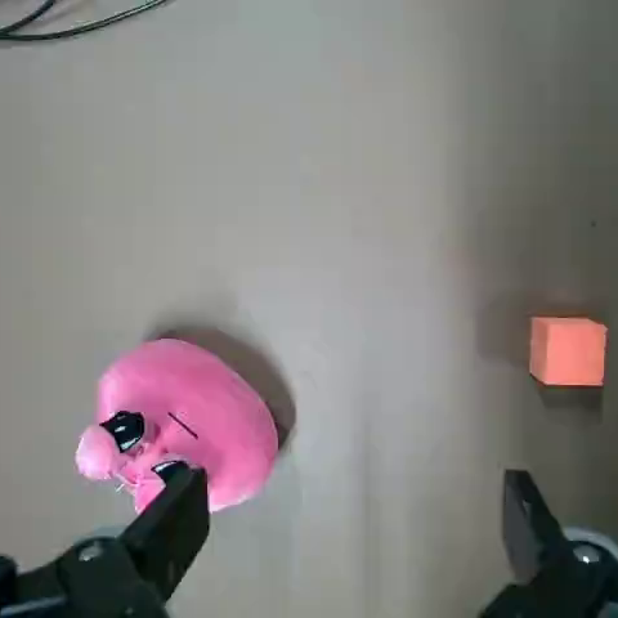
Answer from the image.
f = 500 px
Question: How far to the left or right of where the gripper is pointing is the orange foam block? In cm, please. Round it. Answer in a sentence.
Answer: The left/right gap between the gripper fingers and the orange foam block measures 19 centimetres to the right.

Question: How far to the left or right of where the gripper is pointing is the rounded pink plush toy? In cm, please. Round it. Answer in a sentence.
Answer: The left/right gap between the gripper fingers and the rounded pink plush toy measures 19 centimetres to the left.

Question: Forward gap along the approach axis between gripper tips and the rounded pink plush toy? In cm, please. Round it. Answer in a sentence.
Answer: Depth-wise, along the approach, the rounded pink plush toy lies in front of the fingers by 30 centimetres.

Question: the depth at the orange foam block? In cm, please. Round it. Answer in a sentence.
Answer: The camera sees the orange foam block at a depth of 51 centimetres.

